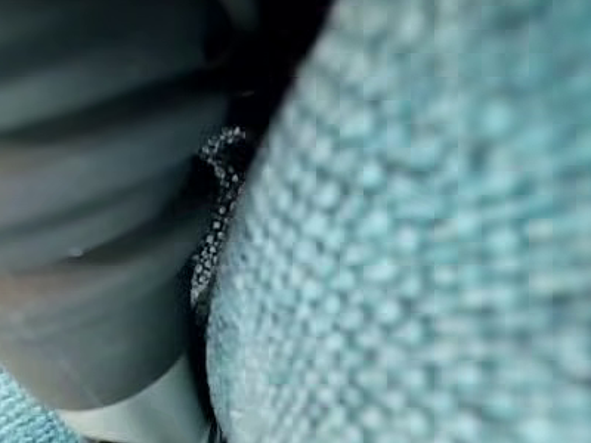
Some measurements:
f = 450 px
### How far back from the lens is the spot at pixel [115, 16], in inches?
1.5in

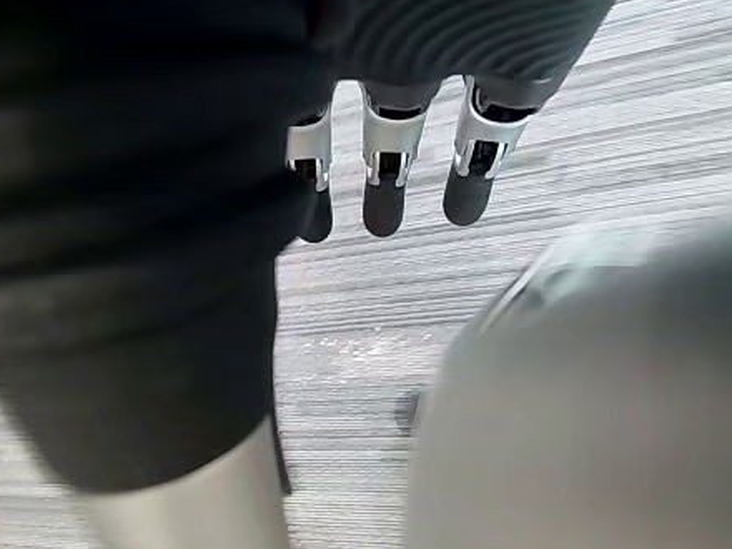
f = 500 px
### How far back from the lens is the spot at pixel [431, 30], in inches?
3.3in

